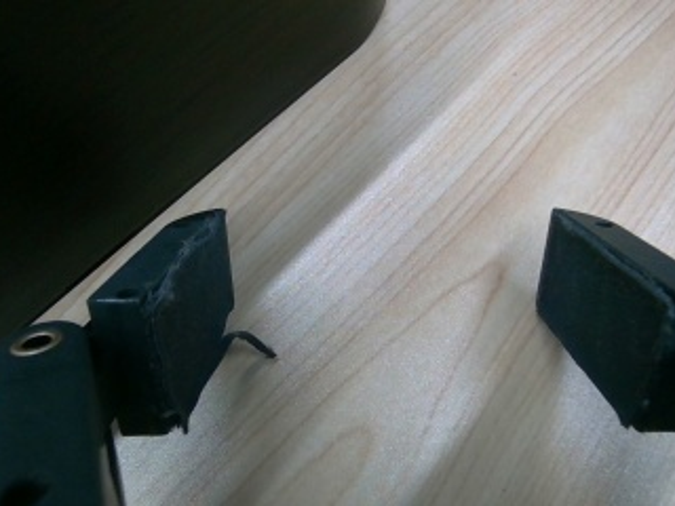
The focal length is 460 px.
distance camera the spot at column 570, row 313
8.3 cm
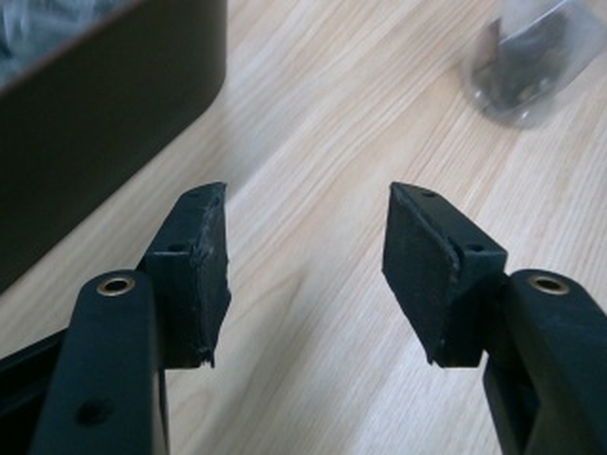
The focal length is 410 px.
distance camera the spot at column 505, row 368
7.5 cm
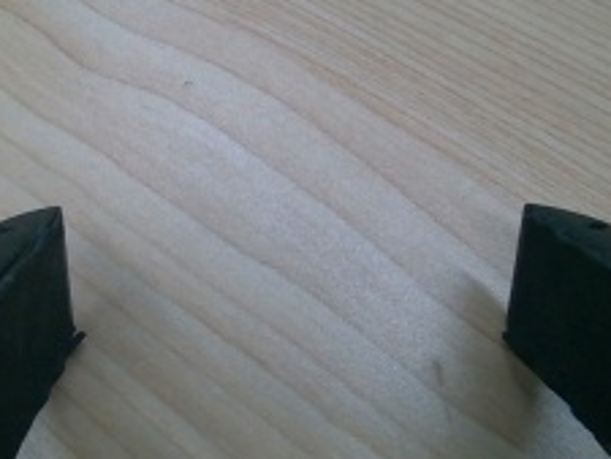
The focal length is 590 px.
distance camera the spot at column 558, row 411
10.2 cm
